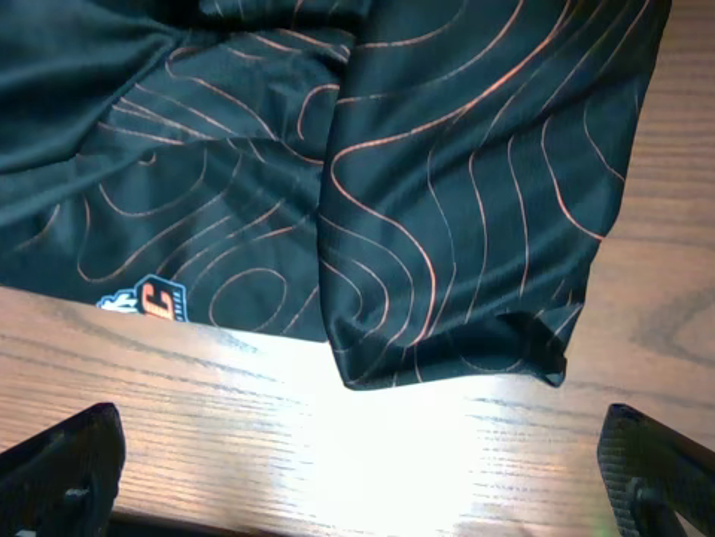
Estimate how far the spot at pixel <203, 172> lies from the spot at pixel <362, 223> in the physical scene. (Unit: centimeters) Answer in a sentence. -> The spot at pixel <362, 223> and the spot at pixel <203, 172> are 9 cm apart.
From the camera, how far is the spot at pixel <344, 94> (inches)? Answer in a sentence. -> From where the picture was taken, the spot at pixel <344, 94> is about 7 in away.
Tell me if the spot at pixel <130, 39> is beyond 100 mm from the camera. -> yes
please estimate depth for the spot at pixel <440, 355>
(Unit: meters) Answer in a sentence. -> The depth of the spot at pixel <440, 355> is 0.23 m.
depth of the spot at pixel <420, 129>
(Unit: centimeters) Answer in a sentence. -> From where the picture was taken, the spot at pixel <420, 129> is about 19 cm away.
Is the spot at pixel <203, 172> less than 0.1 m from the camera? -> no
